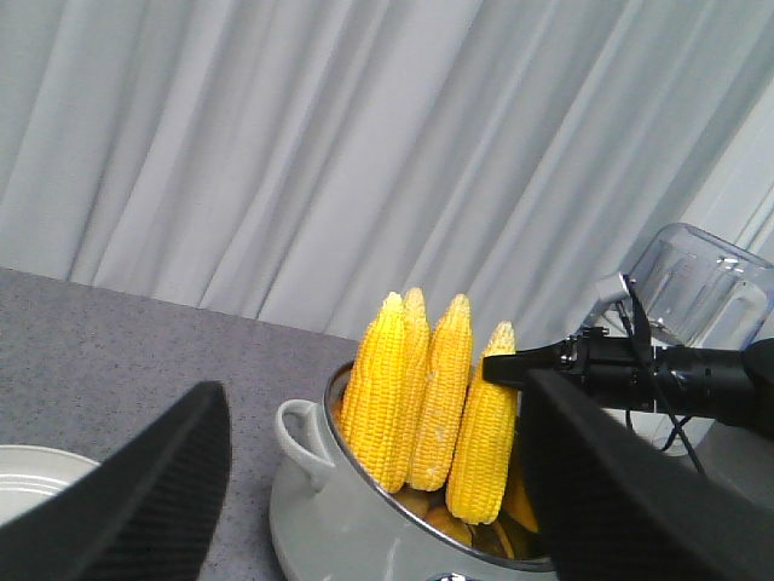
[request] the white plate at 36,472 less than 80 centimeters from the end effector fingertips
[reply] yep
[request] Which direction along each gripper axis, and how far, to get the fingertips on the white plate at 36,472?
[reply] 24.0 centimeters to the left; 23.0 centimeters down; 25.7 centimeters forward
